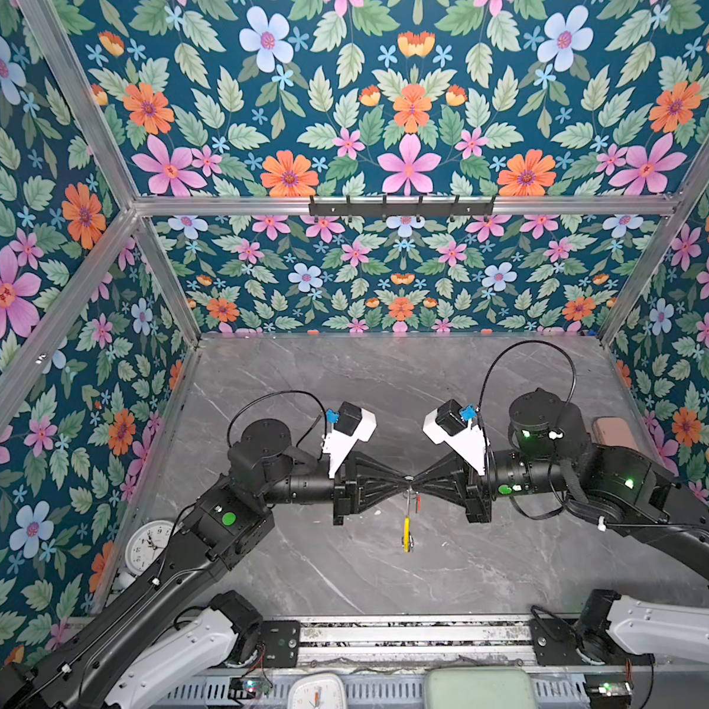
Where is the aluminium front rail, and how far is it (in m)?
(508, 629), 0.772 m
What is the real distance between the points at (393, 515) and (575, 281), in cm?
76.4
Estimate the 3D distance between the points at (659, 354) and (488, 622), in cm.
74.3
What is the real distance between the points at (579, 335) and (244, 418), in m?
0.96
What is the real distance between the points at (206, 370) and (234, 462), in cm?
74.7
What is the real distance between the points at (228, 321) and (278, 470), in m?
0.82
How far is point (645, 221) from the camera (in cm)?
99.8
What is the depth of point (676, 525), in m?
0.43
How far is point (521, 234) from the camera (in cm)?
103.1
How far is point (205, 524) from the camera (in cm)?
50.7
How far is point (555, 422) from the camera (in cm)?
44.3
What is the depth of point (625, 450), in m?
0.47
